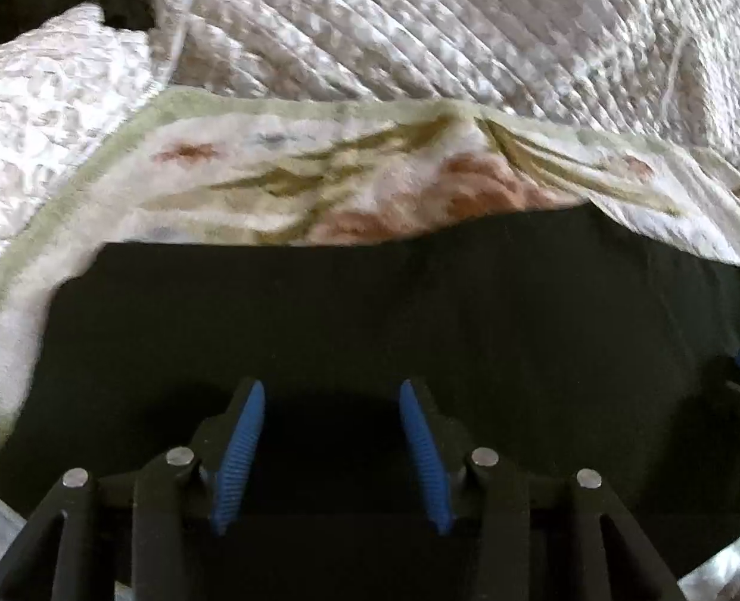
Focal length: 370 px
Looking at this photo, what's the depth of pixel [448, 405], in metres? 0.131 metres
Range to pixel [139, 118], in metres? 0.298 metres
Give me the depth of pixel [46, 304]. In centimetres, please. 14.3 centimetres
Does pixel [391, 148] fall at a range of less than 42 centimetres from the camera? yes
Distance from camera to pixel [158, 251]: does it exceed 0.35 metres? no
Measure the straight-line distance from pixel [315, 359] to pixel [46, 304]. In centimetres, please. 15.7 centimetres
